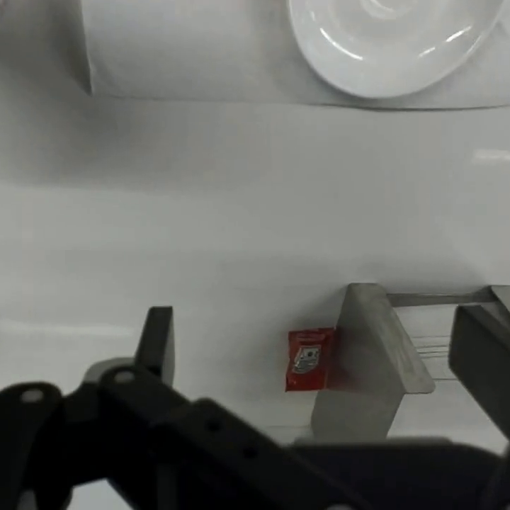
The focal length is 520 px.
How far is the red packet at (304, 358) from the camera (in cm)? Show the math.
Actual size ~ 3.3 cm
Endpoints: (289, 358), (328, 360)
Size in the image = sqrt((328 - 289)**2 + (360 - 358)**2) = 39 px
Depth = focal length * actual size / size in the image = 520 * 3.3 / 39 = 44.0 cm
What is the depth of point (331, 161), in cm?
33.9
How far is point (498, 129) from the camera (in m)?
0.336
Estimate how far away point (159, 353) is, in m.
0.128
